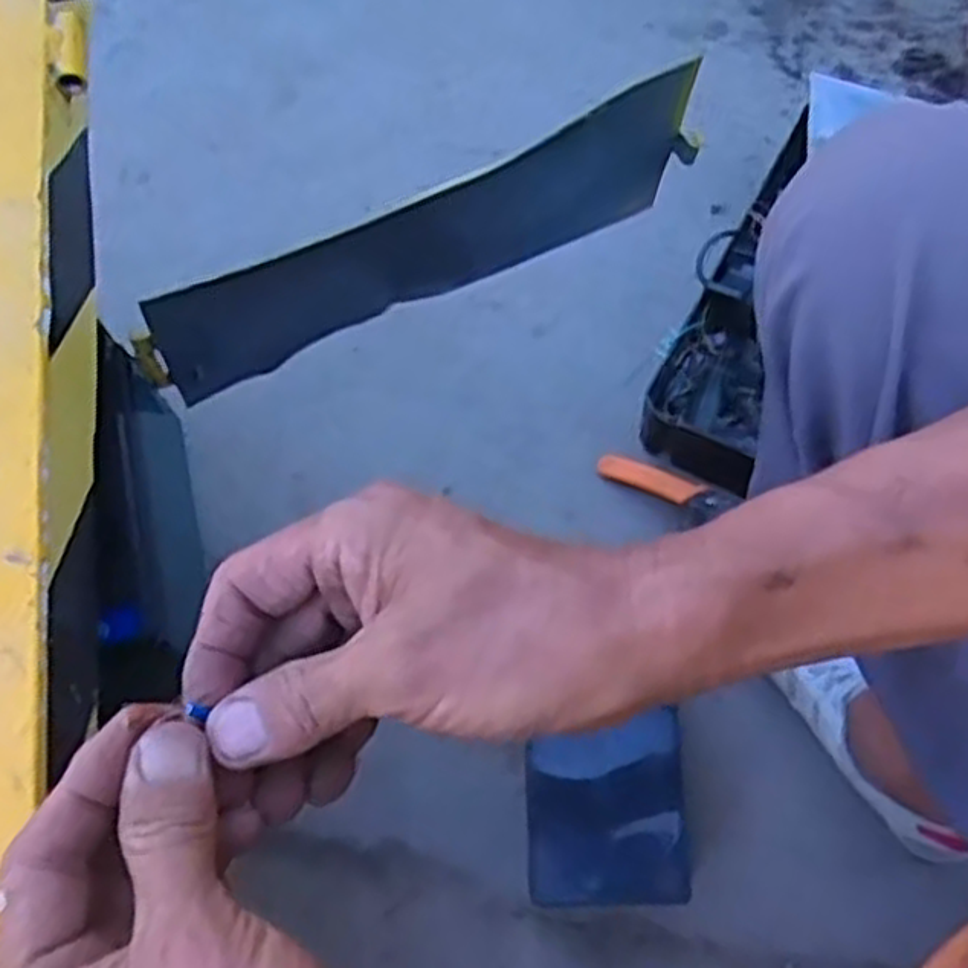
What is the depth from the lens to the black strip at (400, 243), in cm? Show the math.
Edges: (160, 359), (682, 127)
Actual size across the line of sight ≈ 30.3 cm
Size in the image = √((682 - 160)² + (359 - 127)²) = 571 px
Focal length ≈ 1010 px
Depth = focal length · actual size / size in the image = 1010 · 30.3 / 571 = 53.6 cm
